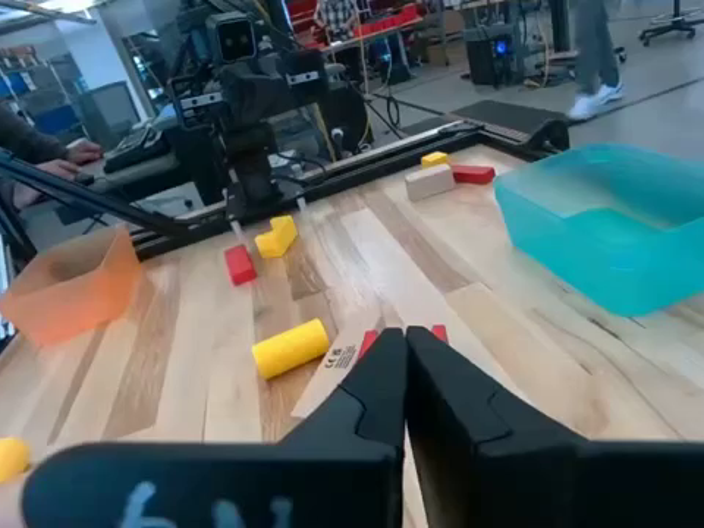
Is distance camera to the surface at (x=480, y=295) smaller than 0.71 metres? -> Yep
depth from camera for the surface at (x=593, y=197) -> Looks like 0.483 metres.
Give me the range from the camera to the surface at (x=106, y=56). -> About 3.459 metres.
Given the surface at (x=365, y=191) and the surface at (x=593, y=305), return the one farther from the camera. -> The surface at (x=365, y=191) is further.
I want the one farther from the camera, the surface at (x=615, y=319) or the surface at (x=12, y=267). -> That would be the surface at (x=12, y=267).
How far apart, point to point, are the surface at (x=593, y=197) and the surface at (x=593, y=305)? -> They're about 0.169 metres apart.
